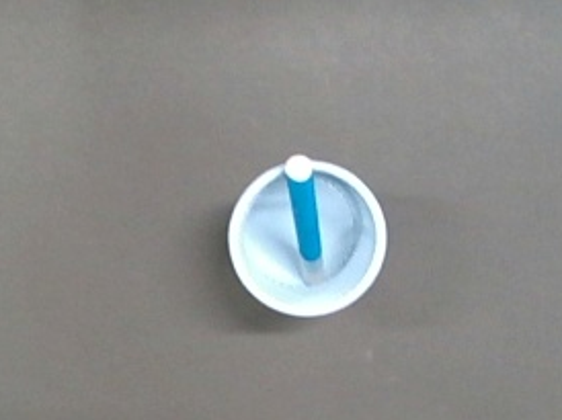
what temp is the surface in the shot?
Can't tell the surface's temperature from a photo.
For this image, determine the depth of pixel (x=115, y=177). Report lengths in centimeters. Digits only.
55.4
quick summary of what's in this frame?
A blue marker-like stick with a white end is standing in a round white cup on a plain grey surface, seen from above.
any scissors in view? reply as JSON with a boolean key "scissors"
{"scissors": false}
Pixel (x=56, y=187) is how far from the camera? Report lengths in centimeters. Digits only.
55.2
The blue marker seen at (x=308, y=218) — depth? Report lengths in centimeters. Digits only.
48.4
Estimate the camera's range to pixel (x=343, y=361). Report lengths in centimeters. Digits only.
56.5
